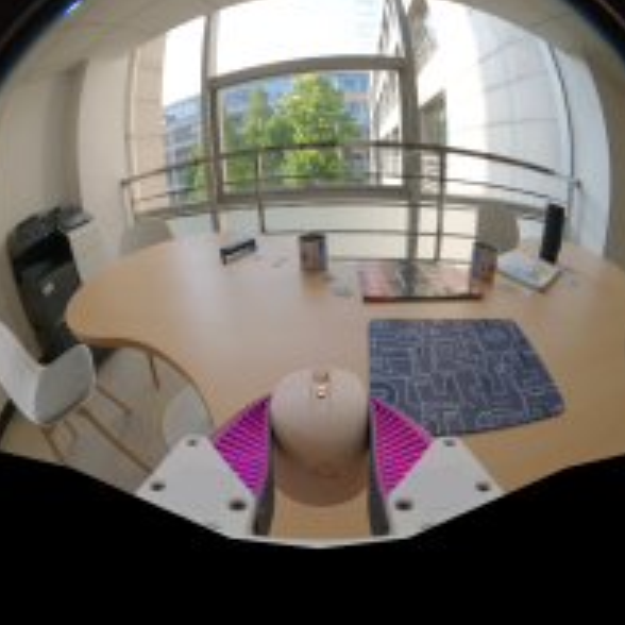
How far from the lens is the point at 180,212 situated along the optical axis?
7.066 ft

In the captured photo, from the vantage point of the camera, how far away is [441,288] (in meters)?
0.575

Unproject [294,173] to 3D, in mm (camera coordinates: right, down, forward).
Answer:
(-132, -1001, 1847)

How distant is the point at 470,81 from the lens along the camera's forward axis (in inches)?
67.05

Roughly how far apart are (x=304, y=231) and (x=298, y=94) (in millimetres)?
1085

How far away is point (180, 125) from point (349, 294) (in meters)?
2.384

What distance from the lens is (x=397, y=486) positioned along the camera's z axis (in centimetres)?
7.2

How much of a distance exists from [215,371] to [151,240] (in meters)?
1.359

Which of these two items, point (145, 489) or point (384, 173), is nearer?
point (145, 489)

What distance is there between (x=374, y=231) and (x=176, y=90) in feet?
7.409

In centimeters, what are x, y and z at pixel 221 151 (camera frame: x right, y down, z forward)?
(-73.6, -126.8, 186.9)

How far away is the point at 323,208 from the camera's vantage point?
76.47 inches

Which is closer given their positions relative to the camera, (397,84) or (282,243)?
(282,243)

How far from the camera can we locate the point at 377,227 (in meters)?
1.956

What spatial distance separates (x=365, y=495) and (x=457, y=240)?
2.048 meters

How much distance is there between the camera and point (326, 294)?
0.595 m

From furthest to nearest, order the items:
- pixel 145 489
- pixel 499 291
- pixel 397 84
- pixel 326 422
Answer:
pixel 397 84
pixel 499 291
pixel 326 422
pixel 145 489

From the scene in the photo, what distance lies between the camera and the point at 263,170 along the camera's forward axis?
1.855 m

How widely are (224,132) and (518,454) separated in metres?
2.424

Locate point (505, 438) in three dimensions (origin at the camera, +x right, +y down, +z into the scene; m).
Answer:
(0.232, 0.159, 0.251)

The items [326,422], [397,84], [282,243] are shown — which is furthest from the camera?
[397,84]

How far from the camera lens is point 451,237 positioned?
1843 millimetres

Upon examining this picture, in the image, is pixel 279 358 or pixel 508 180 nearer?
pixel 279 358
